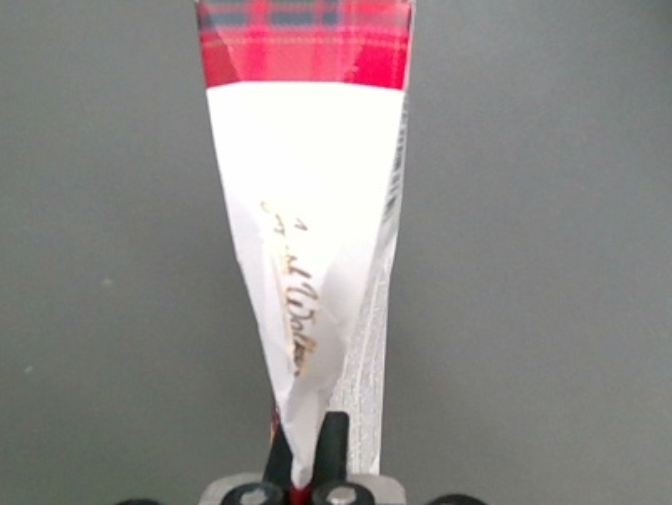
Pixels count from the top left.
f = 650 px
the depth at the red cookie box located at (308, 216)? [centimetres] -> 12.1 centimetres
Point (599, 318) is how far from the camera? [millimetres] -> 545 millimetres
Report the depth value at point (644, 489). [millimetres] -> 580 millimetres
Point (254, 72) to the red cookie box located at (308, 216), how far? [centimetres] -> 2.9 centimetres
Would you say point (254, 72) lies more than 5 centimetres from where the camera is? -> yes
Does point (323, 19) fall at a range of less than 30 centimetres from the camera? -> yes
